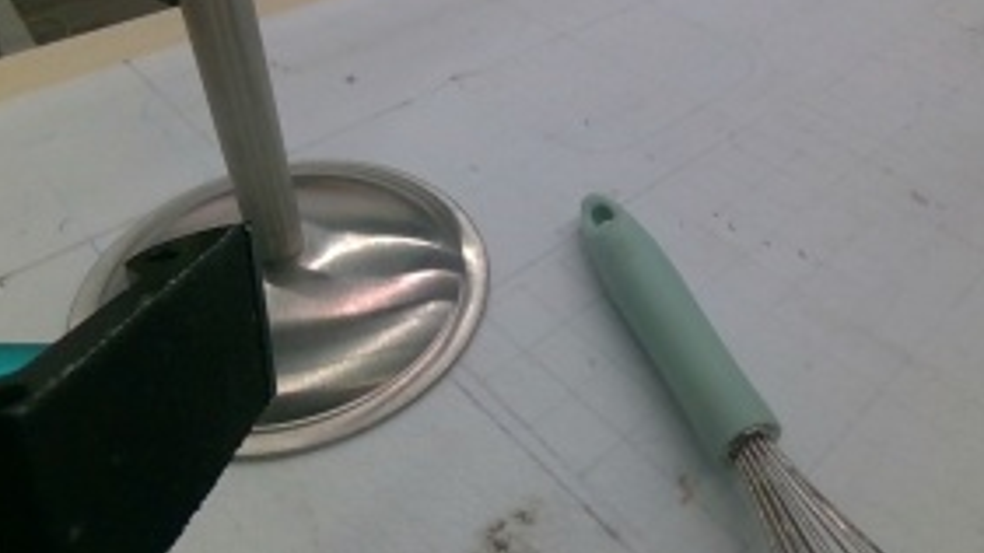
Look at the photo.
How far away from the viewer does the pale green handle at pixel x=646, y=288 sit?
25.8 centimeters.

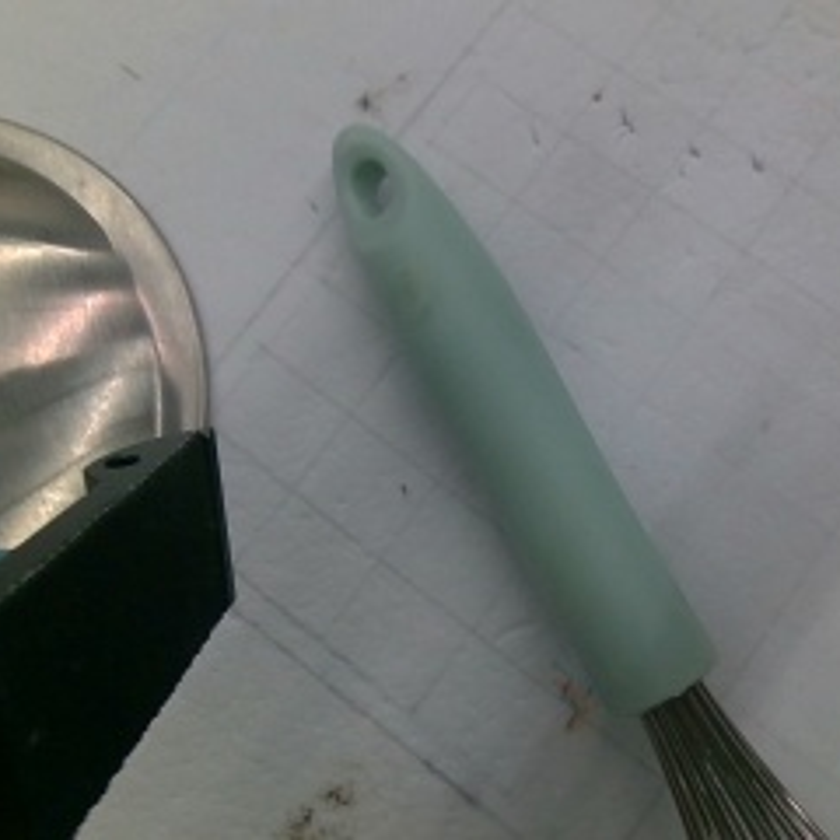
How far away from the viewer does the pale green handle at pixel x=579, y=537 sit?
12.7 centimeters.

